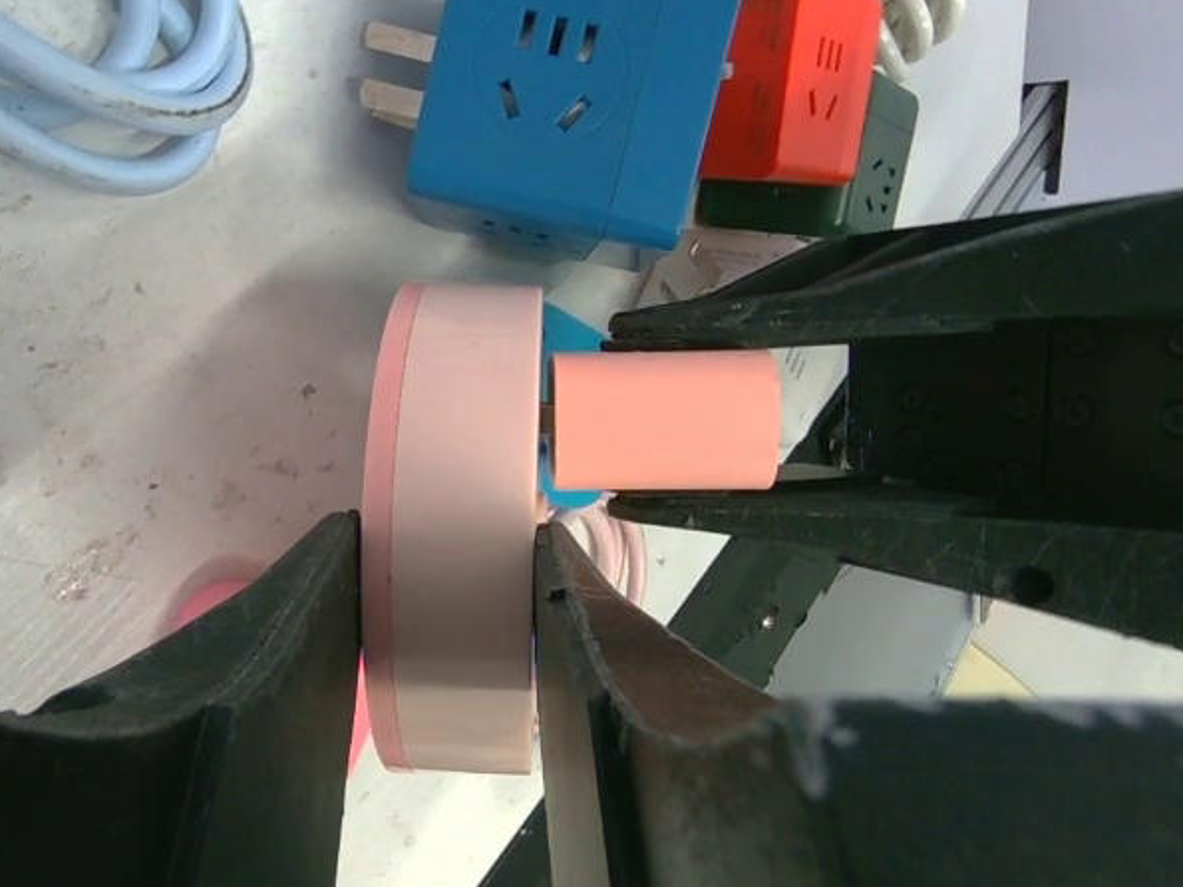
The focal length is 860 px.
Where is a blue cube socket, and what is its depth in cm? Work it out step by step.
Location: (583, 28)
Opposite edges: (431, 60), (707, 123)
Span in pixels = sqrt((707 - 431)^2 + (123 - 60)^2) = 283 px
Actual span ≈ 5.7 cm
Distance = focal length * actual span / span in pixels = 860 * 5.7 / 283 = 17.3 cm
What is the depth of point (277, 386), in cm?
21.3
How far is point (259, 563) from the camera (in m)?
0.223
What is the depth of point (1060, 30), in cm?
62.3
